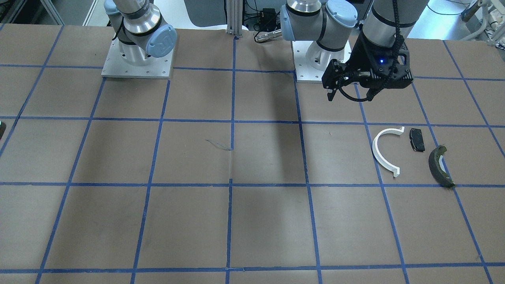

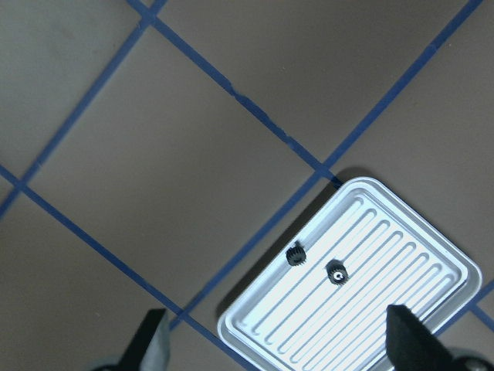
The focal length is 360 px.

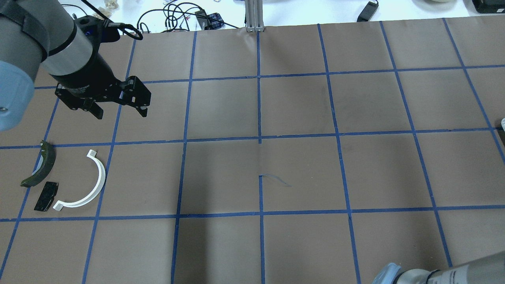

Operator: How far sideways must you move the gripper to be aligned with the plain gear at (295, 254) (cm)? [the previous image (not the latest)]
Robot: Right 3.9 centimetres
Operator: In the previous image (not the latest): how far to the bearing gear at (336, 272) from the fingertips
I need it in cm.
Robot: 26.4 centimetres
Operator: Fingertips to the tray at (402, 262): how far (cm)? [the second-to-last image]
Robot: 29.6 centimetres
